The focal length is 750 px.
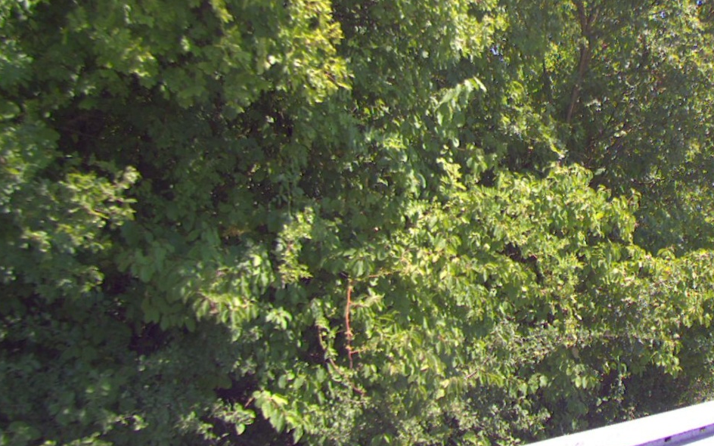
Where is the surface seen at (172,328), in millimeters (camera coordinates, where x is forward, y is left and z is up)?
(4929, 1175, -657)

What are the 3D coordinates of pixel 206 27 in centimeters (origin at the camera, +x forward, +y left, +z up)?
(267, 51, 64)

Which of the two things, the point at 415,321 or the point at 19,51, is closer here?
the point at 19,51

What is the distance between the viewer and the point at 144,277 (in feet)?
9.44

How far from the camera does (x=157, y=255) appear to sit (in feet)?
9.76

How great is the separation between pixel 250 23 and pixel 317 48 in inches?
19.4

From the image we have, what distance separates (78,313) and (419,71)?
1832 millimetres

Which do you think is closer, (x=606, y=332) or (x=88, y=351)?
(x=88, y=351)

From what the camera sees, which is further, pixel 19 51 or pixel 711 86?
pixel 711 86

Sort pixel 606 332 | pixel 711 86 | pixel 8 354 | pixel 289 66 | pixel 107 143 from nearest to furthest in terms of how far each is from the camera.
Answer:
pixel 289 66 < pixel 8 354 < pixel 107 143 < pixel 606 332 < pixel 711 86

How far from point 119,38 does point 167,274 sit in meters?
0.82

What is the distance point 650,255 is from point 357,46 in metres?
3.13

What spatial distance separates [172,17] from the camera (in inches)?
104

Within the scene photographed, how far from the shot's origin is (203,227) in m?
3.29

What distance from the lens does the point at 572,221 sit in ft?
14.2

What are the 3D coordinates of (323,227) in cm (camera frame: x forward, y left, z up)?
(372, 16, -2)

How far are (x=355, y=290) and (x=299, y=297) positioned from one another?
0.27 metres

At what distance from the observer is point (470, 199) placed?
3593 mm

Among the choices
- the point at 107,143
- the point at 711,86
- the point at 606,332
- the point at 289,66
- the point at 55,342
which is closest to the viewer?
the point at 289,66

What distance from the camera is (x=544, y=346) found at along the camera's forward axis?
4.67m

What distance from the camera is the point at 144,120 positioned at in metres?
3.90

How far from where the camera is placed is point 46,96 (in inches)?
126

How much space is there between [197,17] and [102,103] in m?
0.61
